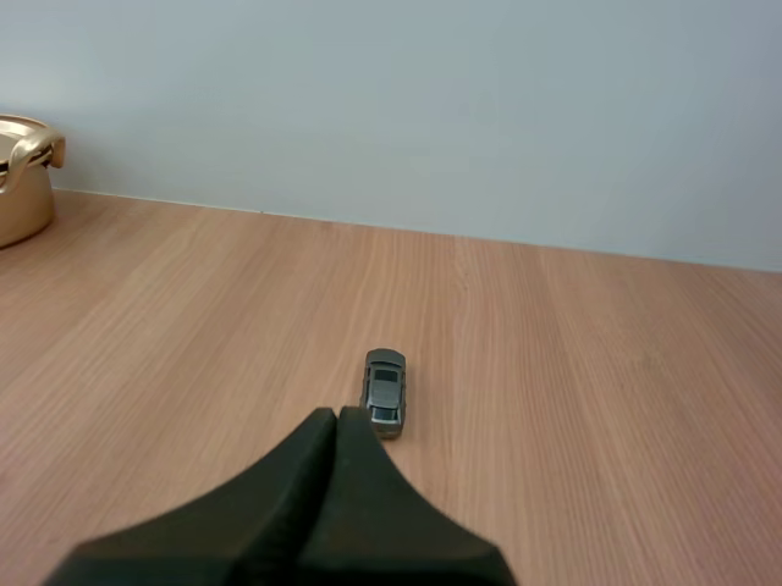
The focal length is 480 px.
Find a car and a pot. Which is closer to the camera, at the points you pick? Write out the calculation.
Car: at (384, 390), depth ≈ 27.3 cm
Pot: at (31, 145), depth ≈ 36.1 cm
Comparison: 27.3 < 36.1
Answer: car
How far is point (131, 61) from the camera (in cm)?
41.9
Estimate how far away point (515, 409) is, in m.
0.296
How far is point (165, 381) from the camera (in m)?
0.293
